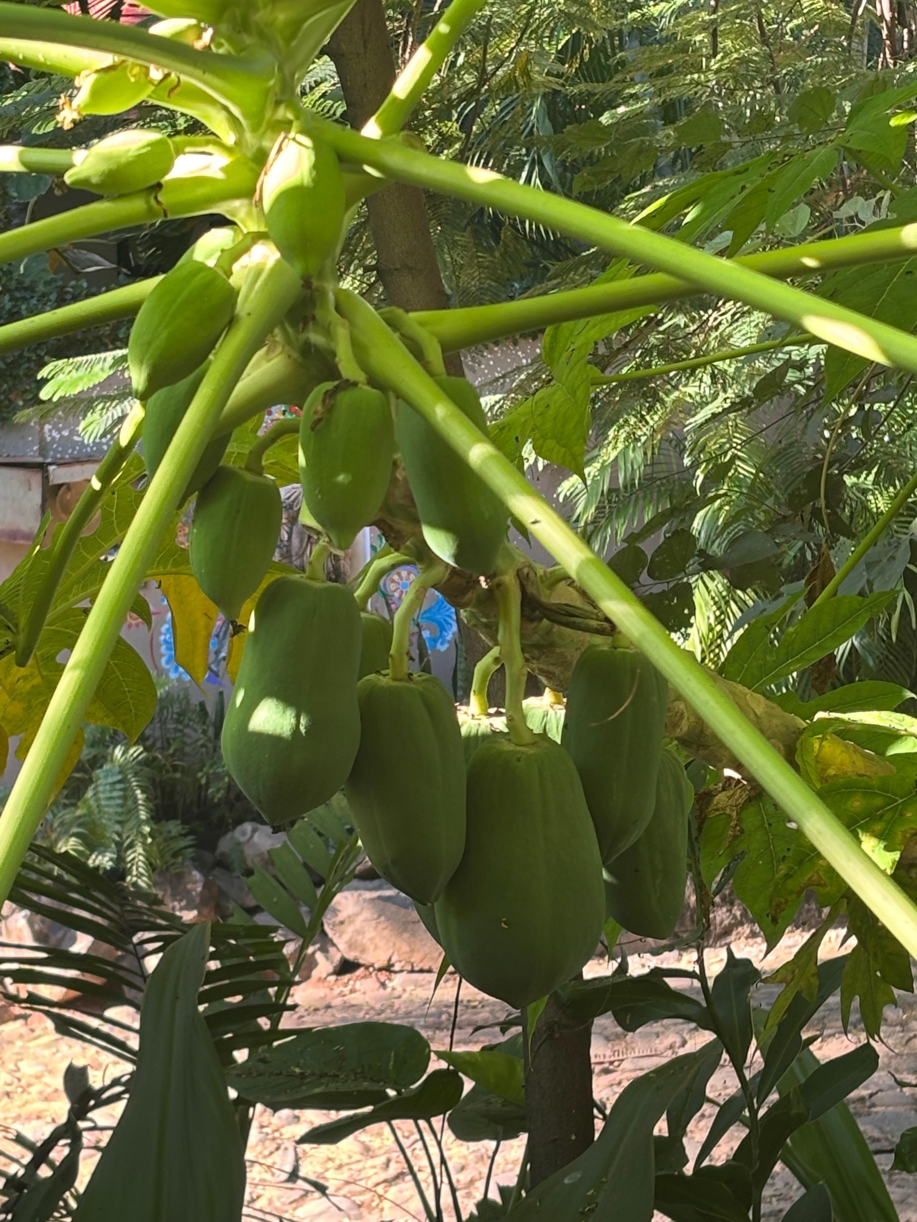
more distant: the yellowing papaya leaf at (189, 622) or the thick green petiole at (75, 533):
the yellowing papaya leaf
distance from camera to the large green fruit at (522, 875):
1.19 m
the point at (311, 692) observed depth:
1.18 m
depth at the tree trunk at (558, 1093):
1.79 m
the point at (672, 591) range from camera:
2.06 m
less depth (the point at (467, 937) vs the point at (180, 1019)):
the point at (467, 937)
